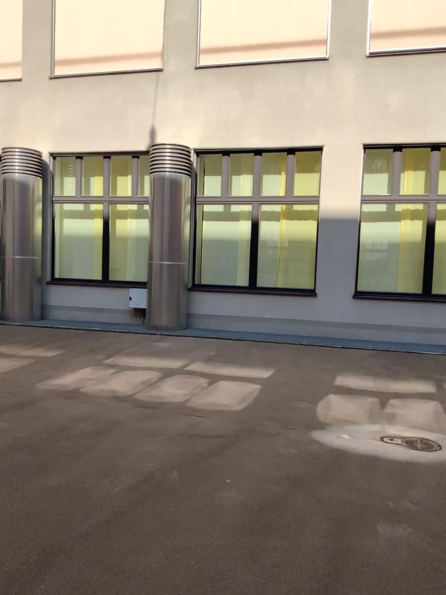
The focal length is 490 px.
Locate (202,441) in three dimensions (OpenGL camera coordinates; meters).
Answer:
(-0.18, -1.21, -4.10)

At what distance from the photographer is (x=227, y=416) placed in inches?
189

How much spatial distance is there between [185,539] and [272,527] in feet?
1.62

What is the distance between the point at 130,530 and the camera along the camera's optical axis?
2.67 metres

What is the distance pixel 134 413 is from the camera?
4.68 metres

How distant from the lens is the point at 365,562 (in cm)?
246

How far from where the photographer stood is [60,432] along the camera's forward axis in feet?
13.4

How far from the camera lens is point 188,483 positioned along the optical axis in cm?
330

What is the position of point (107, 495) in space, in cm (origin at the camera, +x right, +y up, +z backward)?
(-73, -124, -306)

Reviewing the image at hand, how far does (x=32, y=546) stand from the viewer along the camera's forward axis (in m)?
2.46

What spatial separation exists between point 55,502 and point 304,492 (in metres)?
1.56

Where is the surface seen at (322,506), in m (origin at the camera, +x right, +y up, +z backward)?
(0.61, -1.30, -3.04)

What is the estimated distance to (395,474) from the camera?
3613 millimetres

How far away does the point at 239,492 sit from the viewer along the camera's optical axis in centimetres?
319
